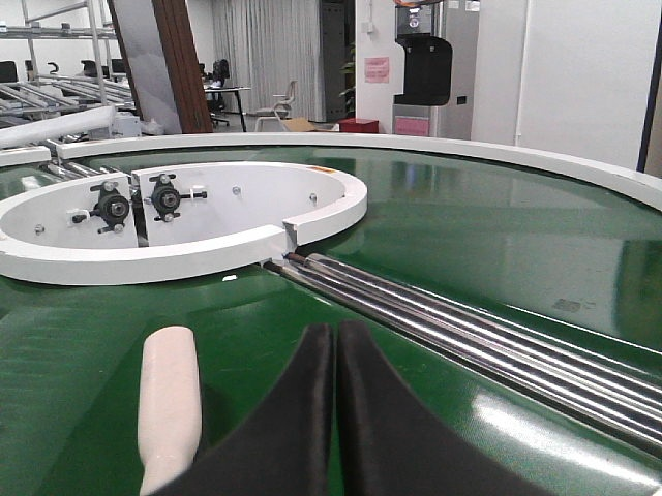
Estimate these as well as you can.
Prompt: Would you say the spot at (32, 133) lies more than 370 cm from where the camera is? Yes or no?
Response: no

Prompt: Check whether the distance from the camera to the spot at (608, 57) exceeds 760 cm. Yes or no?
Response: no

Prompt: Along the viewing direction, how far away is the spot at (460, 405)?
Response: That's 40.2 cm.

